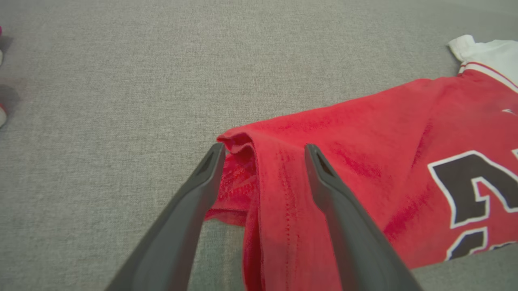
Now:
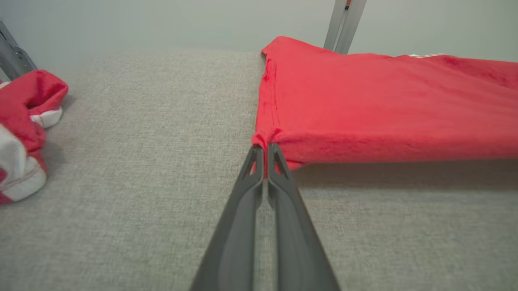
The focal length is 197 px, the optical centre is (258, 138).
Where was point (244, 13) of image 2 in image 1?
out of view
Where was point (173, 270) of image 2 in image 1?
[133, 169]
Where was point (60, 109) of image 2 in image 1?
[0, 51]
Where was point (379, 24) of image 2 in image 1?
out of view
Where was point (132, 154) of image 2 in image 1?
[82, 87]
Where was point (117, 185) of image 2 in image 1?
[75, 114]
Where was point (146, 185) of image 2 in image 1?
[100, 112]
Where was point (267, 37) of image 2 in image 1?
out of view
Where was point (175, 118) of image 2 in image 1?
[119, 51]
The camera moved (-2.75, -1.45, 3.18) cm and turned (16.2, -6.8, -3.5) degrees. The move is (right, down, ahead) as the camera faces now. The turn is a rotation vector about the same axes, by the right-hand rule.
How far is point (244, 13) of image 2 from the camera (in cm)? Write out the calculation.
Match in image 1: out of view, so can't triangulate
Depth by eye ≈ 53.1 cm
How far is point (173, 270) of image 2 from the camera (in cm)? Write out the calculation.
Match in image 1: (133, 169)
Lens distortion: small
Without the rotation = (133, 169) rotated by (-16.2, 6.8, 3.5) degrees = (152, 219)
Shift in y = 219 − 270 = -51 px
Pixels from centre = 219 − 138 = 81 px
Depth = (focal length × move down − pixels from centre × move ahead) ÷ shift = (197 × (-1.45) − 81 × 3.18) ÷ (-51) = (-285.65 − 257.58) ÷ (-51) = -543.23 ÷ (-51) = 10.7 cm
